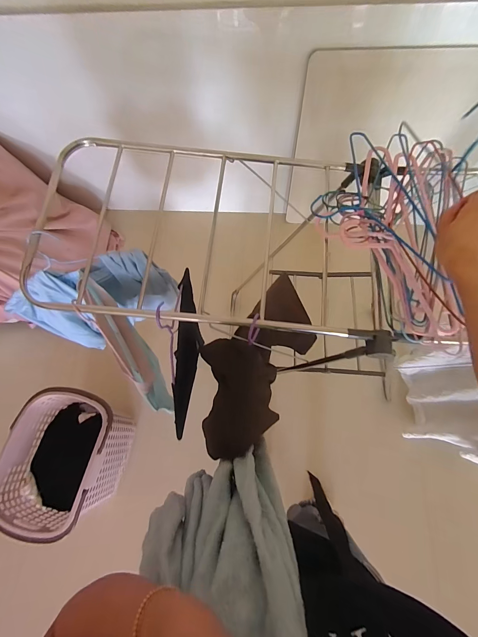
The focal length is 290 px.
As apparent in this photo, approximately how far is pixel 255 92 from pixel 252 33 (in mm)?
174

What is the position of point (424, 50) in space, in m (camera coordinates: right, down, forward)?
(0.640, -0.926, 1.009)

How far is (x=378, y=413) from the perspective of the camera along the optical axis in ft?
4.519

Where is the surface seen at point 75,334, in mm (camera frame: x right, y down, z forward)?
(-508, 49, 908)

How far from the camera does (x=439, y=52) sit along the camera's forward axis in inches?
39.81

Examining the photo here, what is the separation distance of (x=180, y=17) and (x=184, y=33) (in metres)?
0.043

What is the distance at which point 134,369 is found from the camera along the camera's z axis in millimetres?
706

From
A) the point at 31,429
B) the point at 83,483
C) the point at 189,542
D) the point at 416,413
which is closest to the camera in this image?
the point at 189,542

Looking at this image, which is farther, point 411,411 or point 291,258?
point 411,411

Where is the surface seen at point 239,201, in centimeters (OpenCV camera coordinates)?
(0.1, -59.7, 149.4)

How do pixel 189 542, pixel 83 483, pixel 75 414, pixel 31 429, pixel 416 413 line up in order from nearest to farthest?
pixel 189 542, pixel 83 483, pixel 31 429, pixel 75 414, pixel 416 413

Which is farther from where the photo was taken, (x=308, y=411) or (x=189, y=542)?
(x=308, y=411)

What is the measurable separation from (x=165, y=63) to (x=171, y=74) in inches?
1.41

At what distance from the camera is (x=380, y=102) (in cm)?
114.8

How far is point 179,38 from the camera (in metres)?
1.069

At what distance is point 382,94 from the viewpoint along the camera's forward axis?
3.699 ft

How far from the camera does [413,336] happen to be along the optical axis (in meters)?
0.533

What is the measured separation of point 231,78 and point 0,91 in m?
1.189

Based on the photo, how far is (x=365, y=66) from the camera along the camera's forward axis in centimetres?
107.2

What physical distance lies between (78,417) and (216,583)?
3.802ft

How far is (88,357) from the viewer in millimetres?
1611

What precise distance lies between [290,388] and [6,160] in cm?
180.0
